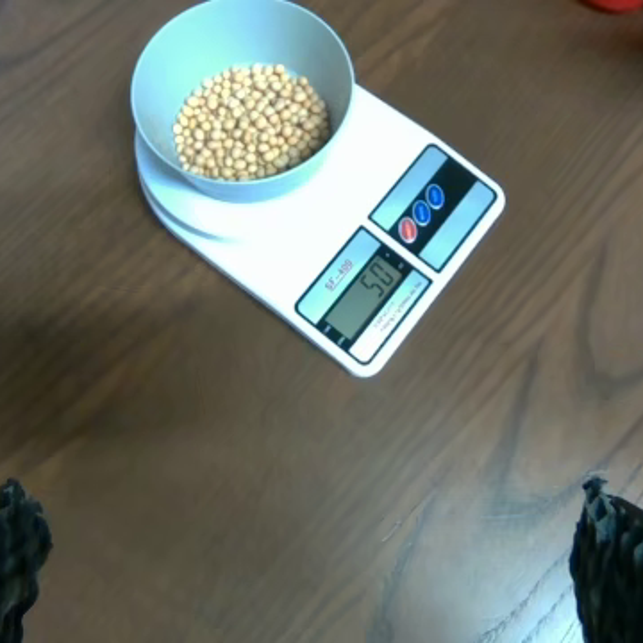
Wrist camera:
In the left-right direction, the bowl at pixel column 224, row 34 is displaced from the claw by 5.2 cm left.
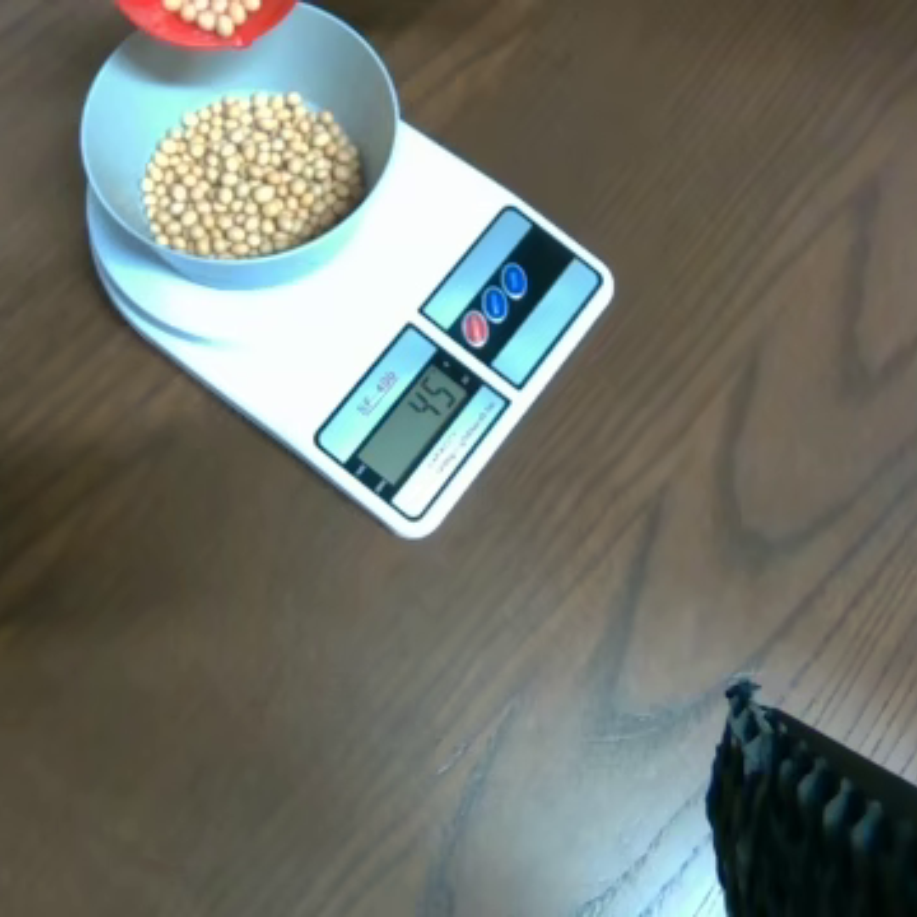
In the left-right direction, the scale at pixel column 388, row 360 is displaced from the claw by 2.1 cm right.
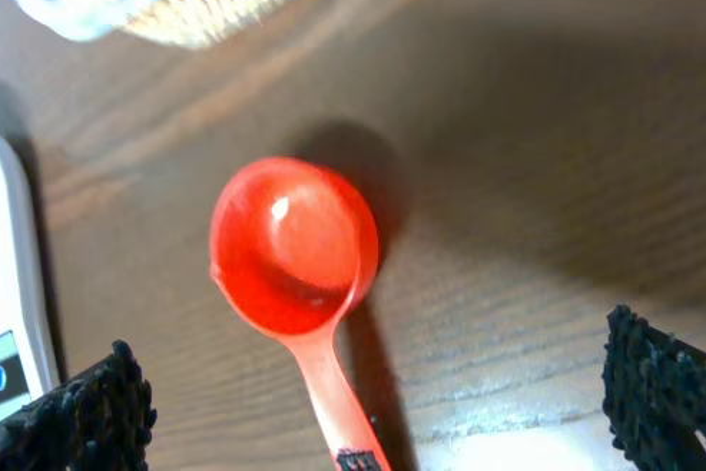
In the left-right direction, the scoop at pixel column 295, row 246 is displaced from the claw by 2.7 cm left.
